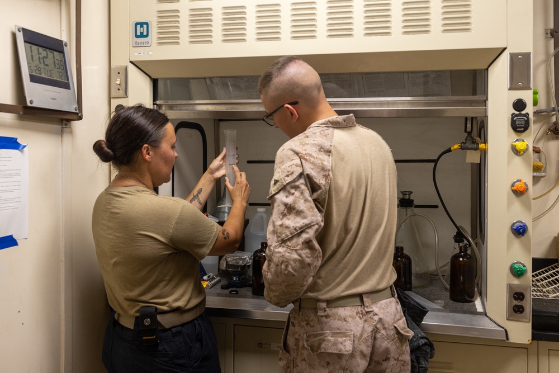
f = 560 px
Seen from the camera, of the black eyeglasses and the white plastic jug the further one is the white plastic jug.
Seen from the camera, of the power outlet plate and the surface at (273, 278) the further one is the power outlet plate.
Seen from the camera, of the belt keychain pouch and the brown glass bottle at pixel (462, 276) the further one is the brown glass bottle.
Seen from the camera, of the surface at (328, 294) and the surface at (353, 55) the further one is the surface at (353, 55).
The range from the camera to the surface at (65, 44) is 1.80 metres.
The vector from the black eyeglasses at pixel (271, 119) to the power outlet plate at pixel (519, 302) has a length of 0.99 metres.
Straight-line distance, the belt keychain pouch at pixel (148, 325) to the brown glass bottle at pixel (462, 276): 1.13 metres.
